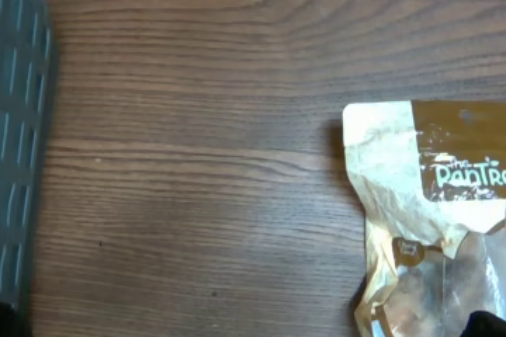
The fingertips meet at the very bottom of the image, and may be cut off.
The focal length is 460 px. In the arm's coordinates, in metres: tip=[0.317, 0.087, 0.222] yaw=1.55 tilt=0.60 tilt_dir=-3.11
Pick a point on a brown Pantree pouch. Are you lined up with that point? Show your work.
Brown Pantree pouch: at (453, 162)
Going straight down, the gripper lands at: (248, 265)
Error right in the image: about 0.124 m
Error up in the image: about 0.066 m
Image right, in the arm's axes = (cos(yaw), sin(yaw)) = (cos(1.55), sin(1.55)) = (0.021, 1.000)
Image up, in the arm's axes = (-sin(yaw), cos(yaw)) = (-1.000, 0.021)
Move = error right * image right + error up * image up = 0.124 * (0.021, 1.000) + 0.066 * (-1.000, 0.021) = (-0.063, 0.125) m
New position = tip + move = (0.317, 0.087) + (-0.063, 0.125) = (0.254, 0.212) m
Length of the move = sqrt((-0.063)^2 + 0.125^2) = 0.140 m
Lined up (within 0.02 m)? 0.140 >= 0.02, so no
